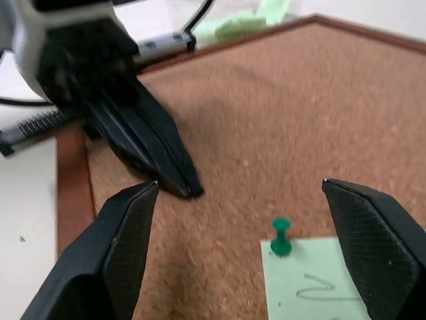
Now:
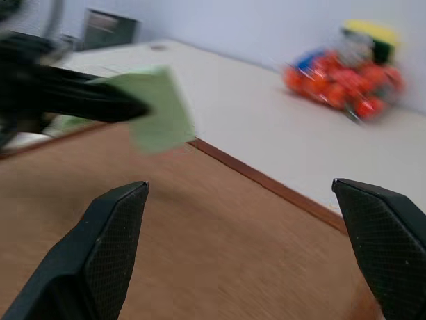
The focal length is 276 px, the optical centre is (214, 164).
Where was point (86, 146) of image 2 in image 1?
[249, 55]
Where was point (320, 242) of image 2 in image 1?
out of view
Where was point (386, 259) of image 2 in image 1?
on the gripper
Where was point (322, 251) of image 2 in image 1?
out of view
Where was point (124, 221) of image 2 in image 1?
on the gripper
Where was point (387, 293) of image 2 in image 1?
on the gripper
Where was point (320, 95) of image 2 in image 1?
out of view
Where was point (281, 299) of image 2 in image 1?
out of view
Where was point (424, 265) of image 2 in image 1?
on the gripper
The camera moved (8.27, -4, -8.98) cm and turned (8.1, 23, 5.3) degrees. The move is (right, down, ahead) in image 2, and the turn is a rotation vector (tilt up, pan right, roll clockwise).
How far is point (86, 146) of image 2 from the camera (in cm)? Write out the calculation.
In image 1: (249, 55)
Lens distortion: small
Without the rotation = (249, 55) rotated by (-8.1, -23, -5.3) degrees = (128, 98)
Disparity in y = 98 − 146 = -48 px
Pixels from centre = 98 − 164 = -66 px
Depth = (focal length × move down − pixels from centre × move ahead) / disparity = (276 × (-4) − (-66) × (-8.98)) / (-48) = (-1104 − 592.68) / (-48) = -1696.68 / (-48) = 35.3 cm
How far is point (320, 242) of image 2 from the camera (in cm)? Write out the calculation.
In image 1: out of view, so can't triangulate
Depth ≈ 24.0 cm
